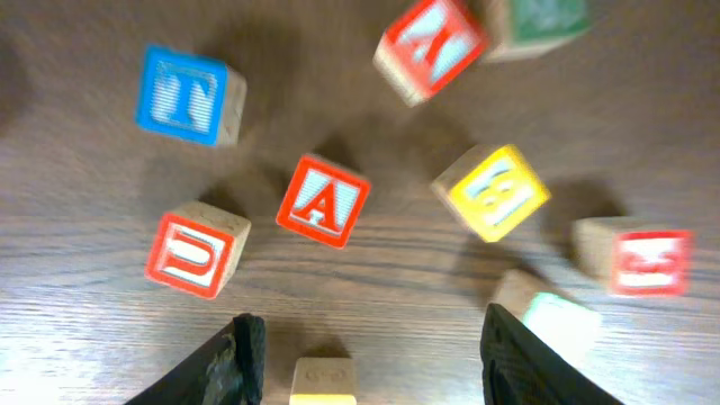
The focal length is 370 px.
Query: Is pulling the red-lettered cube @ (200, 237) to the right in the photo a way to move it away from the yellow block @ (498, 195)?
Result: no
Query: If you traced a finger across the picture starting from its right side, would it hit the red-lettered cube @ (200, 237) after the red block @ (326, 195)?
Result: yes
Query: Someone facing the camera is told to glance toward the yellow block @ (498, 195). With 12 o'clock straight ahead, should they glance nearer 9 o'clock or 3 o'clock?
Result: 9 o'clock
